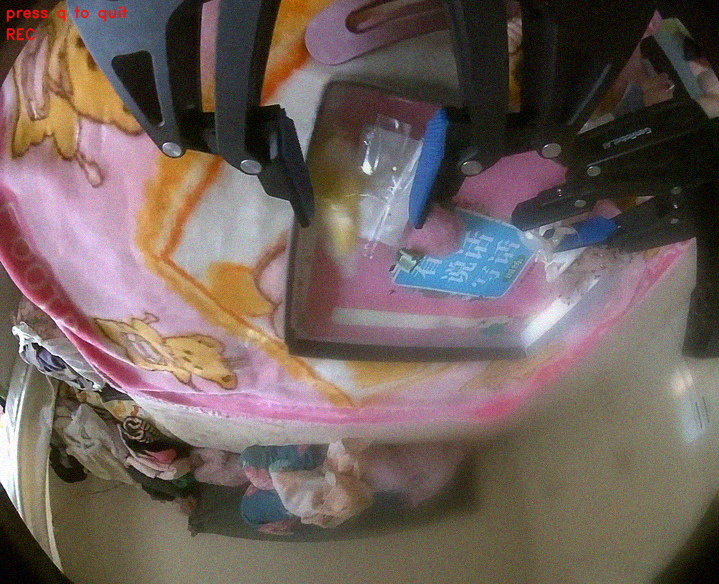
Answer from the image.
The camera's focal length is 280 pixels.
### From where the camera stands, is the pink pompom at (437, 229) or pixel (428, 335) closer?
pink pompom at (437, 229)

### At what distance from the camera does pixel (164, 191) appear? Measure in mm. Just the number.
136

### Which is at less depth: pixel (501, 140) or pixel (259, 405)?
pixel (501, 140)

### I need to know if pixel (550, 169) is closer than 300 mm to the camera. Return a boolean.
true

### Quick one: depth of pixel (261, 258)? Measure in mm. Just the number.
198

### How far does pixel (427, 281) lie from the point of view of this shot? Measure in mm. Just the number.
231

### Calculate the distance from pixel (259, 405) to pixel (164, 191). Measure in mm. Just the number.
435

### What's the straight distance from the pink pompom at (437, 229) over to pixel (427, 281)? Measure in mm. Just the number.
81

